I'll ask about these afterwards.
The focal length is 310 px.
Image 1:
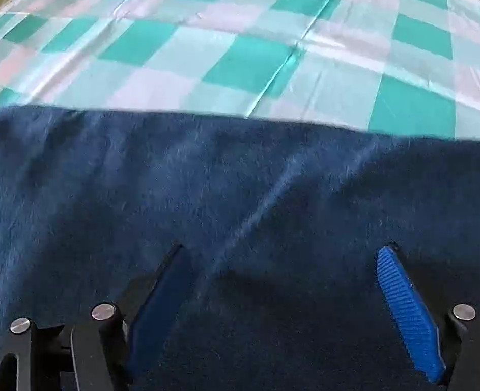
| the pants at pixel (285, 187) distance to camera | 0.136m |
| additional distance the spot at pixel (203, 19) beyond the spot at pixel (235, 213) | 0.106m |
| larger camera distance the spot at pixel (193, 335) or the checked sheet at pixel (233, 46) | the checked sheet at pixel (233, 46) |
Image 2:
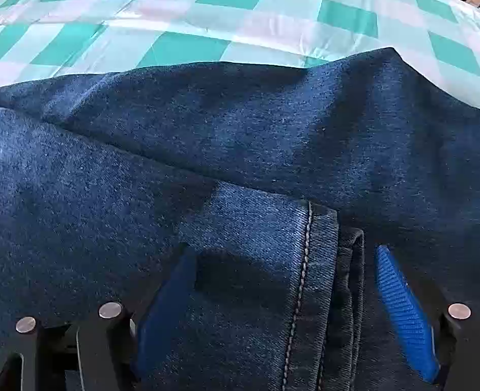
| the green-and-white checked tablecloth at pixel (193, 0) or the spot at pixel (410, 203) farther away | the green-and-white checked tablecloth at pixel (193, 0) |
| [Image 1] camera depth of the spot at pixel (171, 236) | 0.134m |
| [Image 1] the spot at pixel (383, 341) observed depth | 0.102m |
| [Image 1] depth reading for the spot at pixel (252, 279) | 0.121m |
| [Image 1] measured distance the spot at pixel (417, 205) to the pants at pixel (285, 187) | 0.061m |
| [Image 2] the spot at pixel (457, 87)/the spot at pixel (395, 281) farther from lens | the spot at pixel (457, 87) |
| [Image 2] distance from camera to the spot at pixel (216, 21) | 0.225m |
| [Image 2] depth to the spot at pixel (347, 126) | 0.148m |
